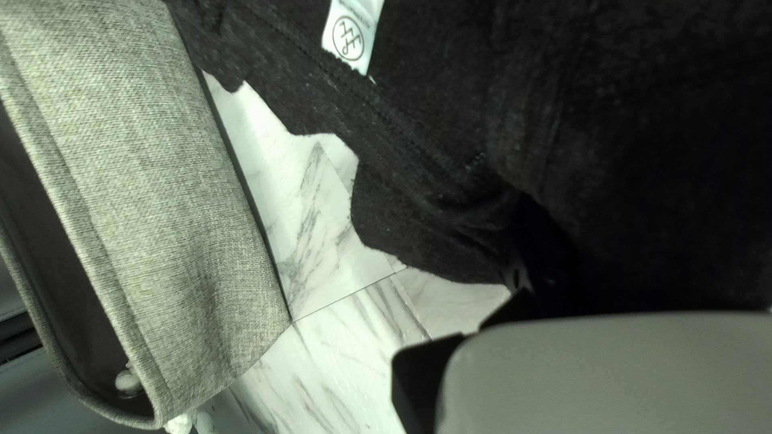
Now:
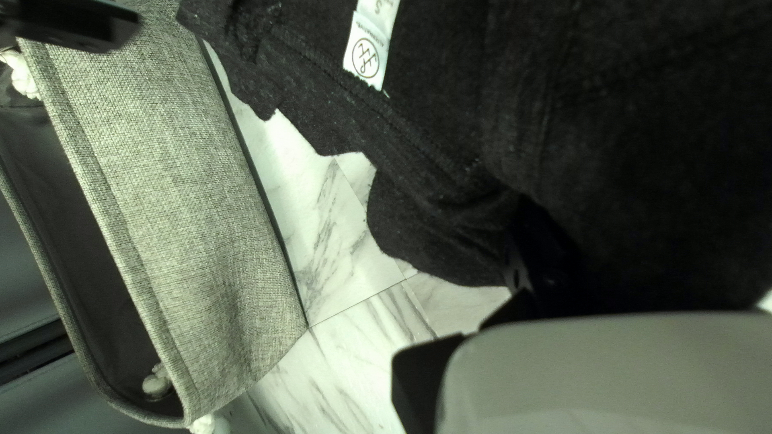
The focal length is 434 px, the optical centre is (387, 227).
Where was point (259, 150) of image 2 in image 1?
[237, 131]
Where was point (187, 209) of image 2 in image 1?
[157, 195]
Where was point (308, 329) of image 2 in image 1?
[291, 324]
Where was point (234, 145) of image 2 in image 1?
[210, 126]
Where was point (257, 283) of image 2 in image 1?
[236, 275]
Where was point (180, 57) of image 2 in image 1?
[148, 27]
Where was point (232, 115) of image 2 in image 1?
[208, 94]
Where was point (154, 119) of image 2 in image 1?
[118, 95]
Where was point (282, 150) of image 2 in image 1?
[263, 132]
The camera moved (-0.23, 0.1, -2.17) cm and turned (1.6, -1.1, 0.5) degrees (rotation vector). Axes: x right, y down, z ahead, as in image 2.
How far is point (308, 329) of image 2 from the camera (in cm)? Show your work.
Match in image 1: (291, 324)
Lens distortion: small
Without the rotation = (291, 324) rotated by (-1.6, 1.1, -0.5) degrees = (300, 337)
Shift in x = 300 - 308 = -8 px, too small to triangulate
Depth: about 37.4 cm
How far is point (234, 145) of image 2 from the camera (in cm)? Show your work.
Match in image 1: (210, 126)
Lens distortion: small
Without the rotation = (210, 126) rotated by (-1.6, 1.1, -0.5) degrees = (220, 141)
Shift in x = 220 - 234 = -14 px
Pixels from centre = 220 - 387 = -167 px
Depth = (focal length * move right - pixels from centre * move ahead) / shift = (434 * (-0.23) - (-167) * (-2.17)) / (-14) = (-99.82 - 362.39) / (-14) = -462.21 / (-14) = 33.0 cm
